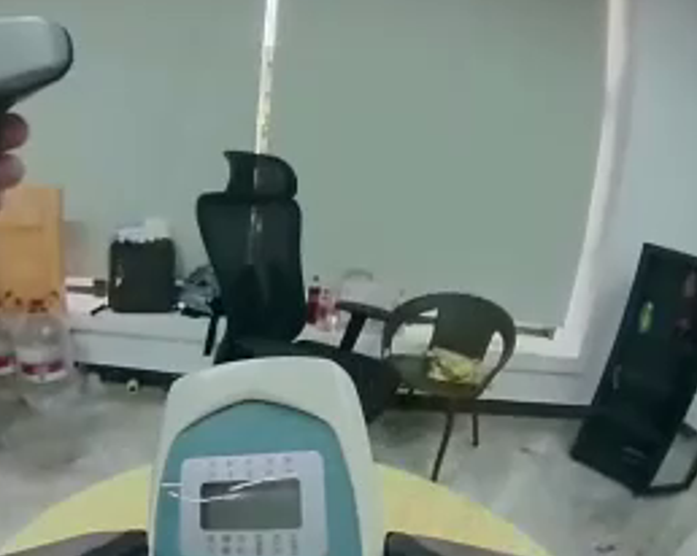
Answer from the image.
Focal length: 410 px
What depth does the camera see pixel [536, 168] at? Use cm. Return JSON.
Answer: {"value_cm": 233.7}
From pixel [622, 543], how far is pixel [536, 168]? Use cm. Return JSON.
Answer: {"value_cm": 193.8}
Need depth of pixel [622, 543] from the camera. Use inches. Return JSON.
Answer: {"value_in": 56.5}
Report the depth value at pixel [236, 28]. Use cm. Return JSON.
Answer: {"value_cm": 200.7}
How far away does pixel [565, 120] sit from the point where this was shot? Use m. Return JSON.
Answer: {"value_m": 2.285}
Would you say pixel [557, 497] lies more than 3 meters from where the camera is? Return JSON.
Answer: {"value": false}
